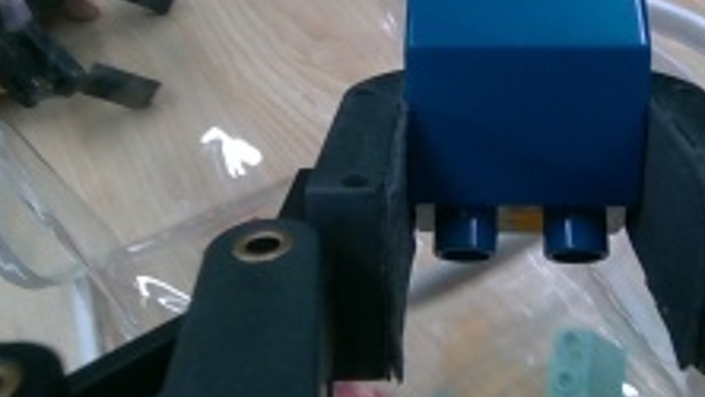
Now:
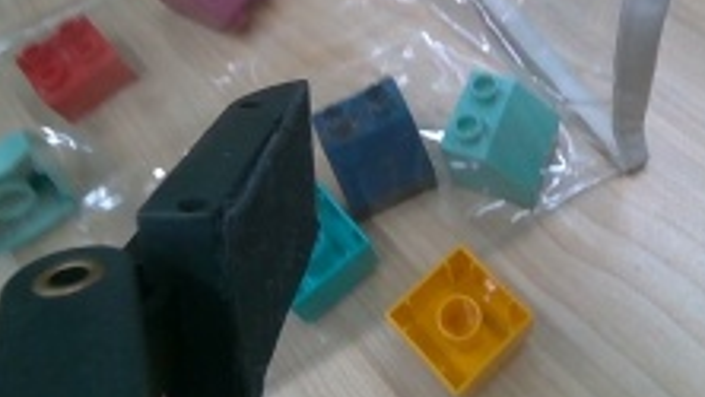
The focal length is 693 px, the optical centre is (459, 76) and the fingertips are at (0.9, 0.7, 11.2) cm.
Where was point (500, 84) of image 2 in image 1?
[582, 338]
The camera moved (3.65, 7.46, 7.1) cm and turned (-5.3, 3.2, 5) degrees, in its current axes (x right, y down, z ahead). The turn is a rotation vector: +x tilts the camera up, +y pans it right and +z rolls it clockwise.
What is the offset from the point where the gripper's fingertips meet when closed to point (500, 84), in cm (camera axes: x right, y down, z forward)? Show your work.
In image 1: (582, 338)
Lens distortion: small
Corrected for the turn = (582, 338) rotated by (5.3, -3.2, -5) degrees = (558, 256)
Shift in y = 256 - 84 = 172 px
Pixels from centre = 256 - 76 = 180 px
Depth = (focal length × move down - pixels from centre × move ahead) / shift = (693 × 7.46 - 180 × 7.1) / 172 = (5169.78 - 1278) / 172 = 3891.78 / 172 = 22.6 cm
Right of the camera = (x - centre x) × depth / focal length = (500 - 459) × 22.6 / 693 = 1.3 cm
Down from the camera = (y - centre y) × depth / focal length = (84 - 76) × 22.6 / 693 = 0.3 cm
From the fingertips = (right, down, depth) - fingertips = (1.3, 0.3, 22.6) - (0.9, 0.7, 11.2) = (0.4, -0.4, 11.4) cm
Between the fingers? no
